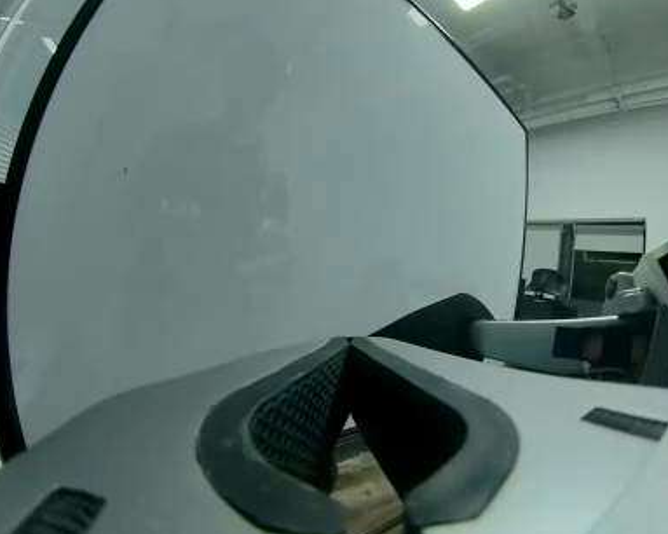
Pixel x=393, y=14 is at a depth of 13.1 inches.
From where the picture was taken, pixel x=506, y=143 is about 24.0 inches away.
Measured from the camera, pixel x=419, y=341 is 7.3 inches away.
